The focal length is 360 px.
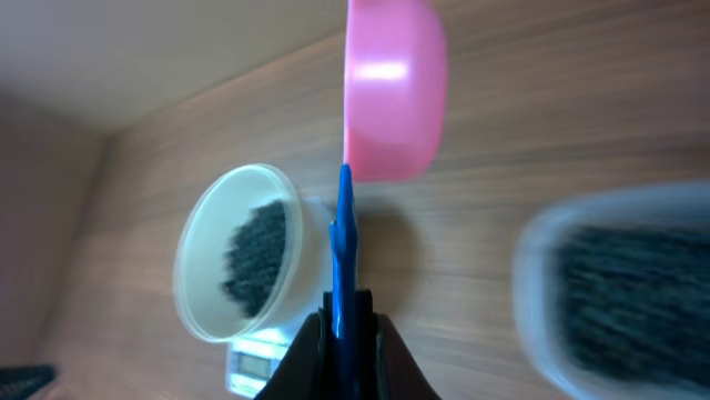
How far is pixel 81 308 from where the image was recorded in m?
0.735

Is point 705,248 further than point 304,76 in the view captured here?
No

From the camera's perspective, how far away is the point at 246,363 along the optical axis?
0.400m

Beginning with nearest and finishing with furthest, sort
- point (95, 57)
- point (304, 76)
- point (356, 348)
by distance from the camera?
point (356, 348), point (304, 76), point (95, 57)

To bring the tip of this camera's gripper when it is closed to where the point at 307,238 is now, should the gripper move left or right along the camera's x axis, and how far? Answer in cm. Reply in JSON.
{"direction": "left", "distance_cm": 3.8}

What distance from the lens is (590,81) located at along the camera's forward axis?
0.298 metres

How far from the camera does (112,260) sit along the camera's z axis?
28.31 inches

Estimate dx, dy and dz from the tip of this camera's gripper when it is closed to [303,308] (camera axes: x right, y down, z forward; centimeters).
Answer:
(-4.5, 6.9, 24.7)

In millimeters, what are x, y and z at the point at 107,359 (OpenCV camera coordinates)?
(-423, 277, 617)

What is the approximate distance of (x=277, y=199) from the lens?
0.397m

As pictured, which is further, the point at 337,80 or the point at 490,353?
the point at 337,80

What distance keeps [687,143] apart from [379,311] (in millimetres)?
272

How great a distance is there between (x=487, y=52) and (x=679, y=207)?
231mm

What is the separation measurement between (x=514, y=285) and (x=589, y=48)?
21.2 centimetres

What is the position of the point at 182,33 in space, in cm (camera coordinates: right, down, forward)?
(-26.1, -25.6, 55.3)

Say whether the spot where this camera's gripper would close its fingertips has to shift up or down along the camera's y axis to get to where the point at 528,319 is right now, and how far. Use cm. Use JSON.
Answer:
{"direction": "down", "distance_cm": 3.6}

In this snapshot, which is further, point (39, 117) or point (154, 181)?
point (39, 117)

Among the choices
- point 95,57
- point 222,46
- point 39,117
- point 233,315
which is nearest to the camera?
point 233,315

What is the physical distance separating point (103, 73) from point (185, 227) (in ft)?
1.180

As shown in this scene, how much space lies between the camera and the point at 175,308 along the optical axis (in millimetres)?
543

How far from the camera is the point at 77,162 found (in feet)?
2.929

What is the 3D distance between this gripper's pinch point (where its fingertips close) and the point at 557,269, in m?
0.189

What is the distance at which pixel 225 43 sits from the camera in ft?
1.850

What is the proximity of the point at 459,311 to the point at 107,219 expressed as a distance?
80.5cm

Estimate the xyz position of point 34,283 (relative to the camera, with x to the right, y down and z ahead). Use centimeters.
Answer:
(-72.4, 19.3, 81.5)

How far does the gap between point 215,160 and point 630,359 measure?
1.888ft

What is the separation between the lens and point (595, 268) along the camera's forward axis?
8.64 inches
